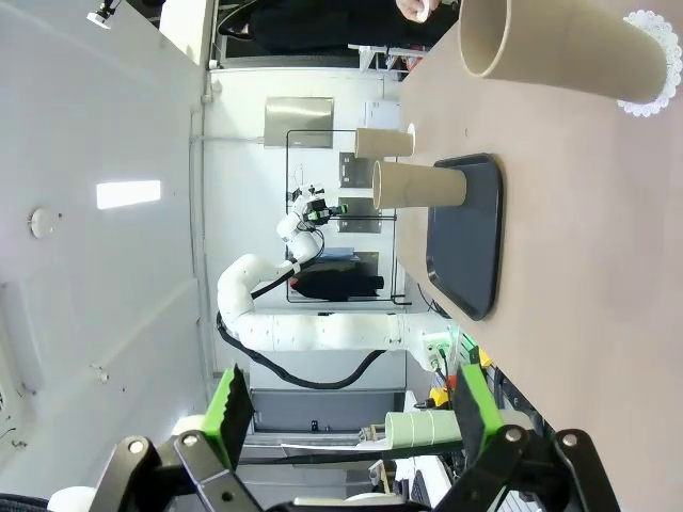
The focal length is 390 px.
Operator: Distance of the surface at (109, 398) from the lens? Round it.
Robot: 2.3 meters
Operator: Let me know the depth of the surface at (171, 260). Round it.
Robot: 3.6 meters
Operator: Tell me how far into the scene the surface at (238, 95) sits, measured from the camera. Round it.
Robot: 4.1 meters
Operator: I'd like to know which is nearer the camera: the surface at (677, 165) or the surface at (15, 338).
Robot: the surface at (677, 165)
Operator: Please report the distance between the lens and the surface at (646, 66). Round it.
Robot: 0.2 meters
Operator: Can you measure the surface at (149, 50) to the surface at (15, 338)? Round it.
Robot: 2.5 meters
